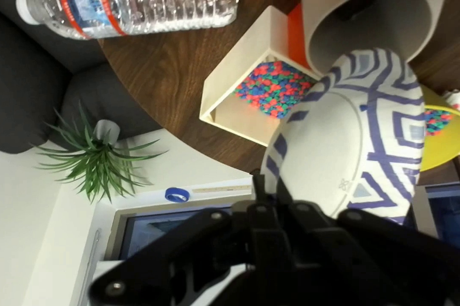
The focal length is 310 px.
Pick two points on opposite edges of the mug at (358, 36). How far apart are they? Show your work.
Physical size ≈ 8.4 cm
Opposite edges: (305, 36), (431, 36)
Size in pixels = 431 − 305 = 126 px
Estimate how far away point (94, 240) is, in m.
1.17
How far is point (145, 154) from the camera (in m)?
1.20
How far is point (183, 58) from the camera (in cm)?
38.0
